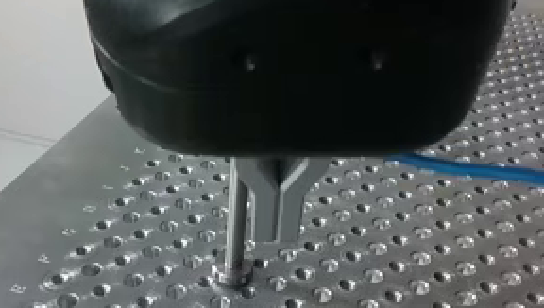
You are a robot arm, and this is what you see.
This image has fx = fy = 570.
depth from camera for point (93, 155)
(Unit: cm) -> Around 33.1cm.
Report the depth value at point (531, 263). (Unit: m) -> Roughly 0.283m.
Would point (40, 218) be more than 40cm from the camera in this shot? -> No
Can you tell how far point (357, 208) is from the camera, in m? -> Roughly 0.312m.
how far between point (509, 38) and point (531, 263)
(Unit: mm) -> They're about 324mm apart.
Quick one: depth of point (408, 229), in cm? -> Roughly 29.7cm from the viewpoint.
